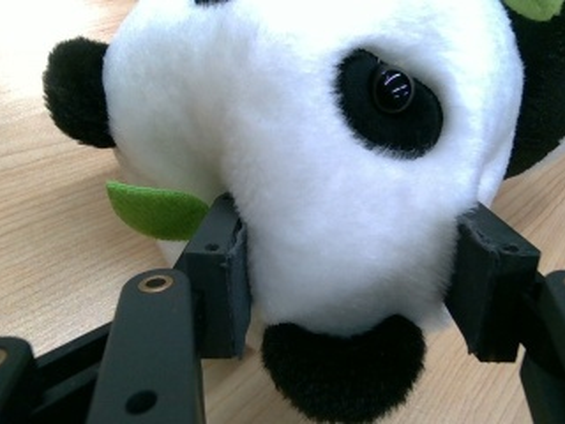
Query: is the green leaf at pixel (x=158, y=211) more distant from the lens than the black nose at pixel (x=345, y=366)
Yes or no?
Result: yes
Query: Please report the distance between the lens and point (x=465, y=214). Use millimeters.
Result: 81 millimeters
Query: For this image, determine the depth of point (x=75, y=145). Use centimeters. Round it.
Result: 16 centimeters
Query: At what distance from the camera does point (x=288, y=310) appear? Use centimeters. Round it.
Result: 8 centimeters
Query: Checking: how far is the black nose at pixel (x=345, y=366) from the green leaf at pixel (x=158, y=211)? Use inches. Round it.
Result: 3 inches
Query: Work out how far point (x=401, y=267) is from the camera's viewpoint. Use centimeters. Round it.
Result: 8 centimeters
